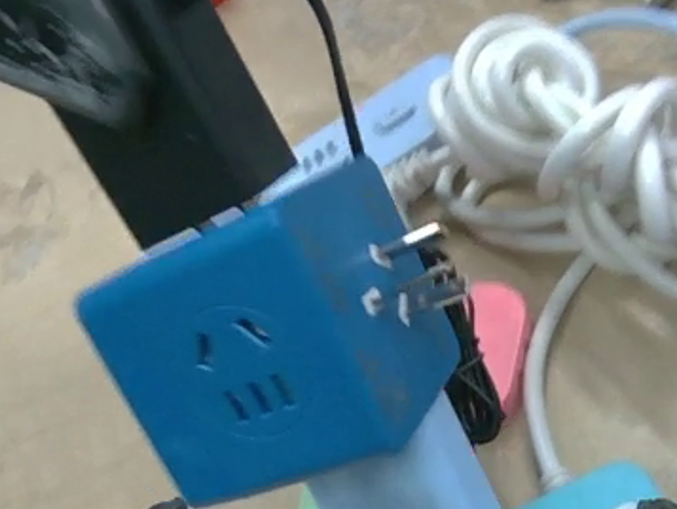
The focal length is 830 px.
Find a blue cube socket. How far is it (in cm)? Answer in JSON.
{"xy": [272, 335], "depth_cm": 17.1}
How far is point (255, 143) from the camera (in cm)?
17.5
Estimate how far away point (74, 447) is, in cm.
35.2
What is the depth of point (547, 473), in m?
0.27
